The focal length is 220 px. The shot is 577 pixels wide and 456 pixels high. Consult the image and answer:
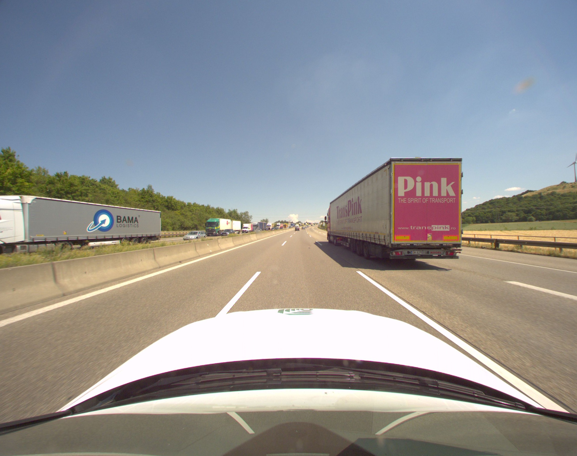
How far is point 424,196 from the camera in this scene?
5.66 meters

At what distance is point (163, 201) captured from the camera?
232ft

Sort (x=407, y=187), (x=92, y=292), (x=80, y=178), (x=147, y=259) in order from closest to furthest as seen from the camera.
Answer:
(x=92, y=292) < (x=407, y=187) < (x=147, y=259) < (x=80, y=178)

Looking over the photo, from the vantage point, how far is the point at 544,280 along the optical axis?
6079 millimetres

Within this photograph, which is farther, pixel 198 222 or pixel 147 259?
pixel 198 222

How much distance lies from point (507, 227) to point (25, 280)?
306ft

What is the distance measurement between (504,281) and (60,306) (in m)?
10.7

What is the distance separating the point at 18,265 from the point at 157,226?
2415cm

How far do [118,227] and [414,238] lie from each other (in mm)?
25891

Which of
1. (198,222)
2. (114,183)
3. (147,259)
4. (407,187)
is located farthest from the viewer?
(198,222)

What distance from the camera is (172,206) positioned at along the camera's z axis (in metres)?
71.9

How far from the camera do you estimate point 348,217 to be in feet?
45.2

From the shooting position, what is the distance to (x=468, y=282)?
234 inches

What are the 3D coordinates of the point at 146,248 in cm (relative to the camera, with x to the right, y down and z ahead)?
(-664, 95, 979)

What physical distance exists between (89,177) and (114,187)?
9897 mm

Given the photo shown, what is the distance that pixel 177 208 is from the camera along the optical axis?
72.6 metres

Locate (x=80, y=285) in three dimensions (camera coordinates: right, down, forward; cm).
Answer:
(-539, 147, 549)

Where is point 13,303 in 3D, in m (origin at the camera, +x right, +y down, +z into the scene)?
(-5.42, 1.47, 4.19)

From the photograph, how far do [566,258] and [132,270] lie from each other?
18.9m

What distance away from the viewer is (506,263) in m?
9.04

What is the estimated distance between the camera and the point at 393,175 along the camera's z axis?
24.7ft

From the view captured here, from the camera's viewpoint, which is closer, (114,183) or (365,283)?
(365,283)

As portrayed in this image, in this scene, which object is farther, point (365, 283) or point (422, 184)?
point (422, 184)
